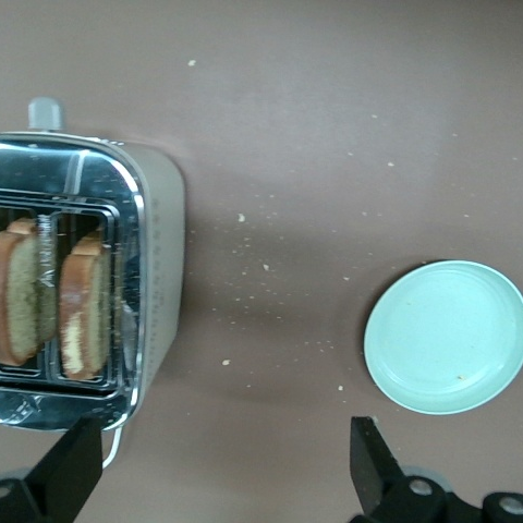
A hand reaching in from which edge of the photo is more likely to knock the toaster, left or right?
Left.
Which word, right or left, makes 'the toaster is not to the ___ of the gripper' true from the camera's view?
Right.
